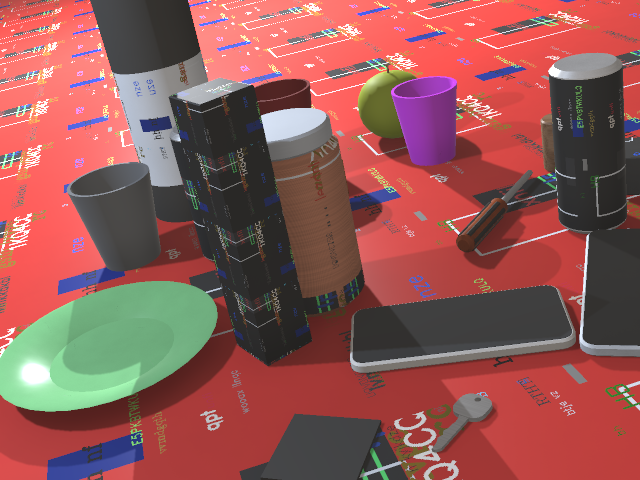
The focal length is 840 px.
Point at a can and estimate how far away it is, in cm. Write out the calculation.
Location: (589, 141)
Edge pixels: (585, 53), (591, 230)
Apparent span = √((591 - 585)² + (230 - 53)²) = 177 px
True span ≈ 13.7 cm
Depth = focal length × true span / apparent span = 840 × 13.7 / 177 = 65.0 cm
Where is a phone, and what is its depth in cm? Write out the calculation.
Location: (460, 329)
Edge pixels: (351, 341), (568, 315)
Apparent span = √((568 - 351)² + (341 - 315)²) = 219 px
True span ≈ 14.7 cm
Depth = focal length × true span / apparent span = 840 × 14.7 / 219 = 56.4 cm
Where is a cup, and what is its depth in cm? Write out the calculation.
Location: (428, 118)
Edge pixels: (424, 77), (424, 165)
Apparent span = 165 - 77 = 88 px
True span ≈ 9.3 cm
Depth = focal length × true span / apparent span = 840 × 9.3 / 88 = 88.8 cm
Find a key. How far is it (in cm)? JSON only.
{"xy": [464, 413], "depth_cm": 50.2}
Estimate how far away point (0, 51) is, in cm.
192.8
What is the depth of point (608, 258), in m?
0.62
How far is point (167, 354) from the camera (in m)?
0.62
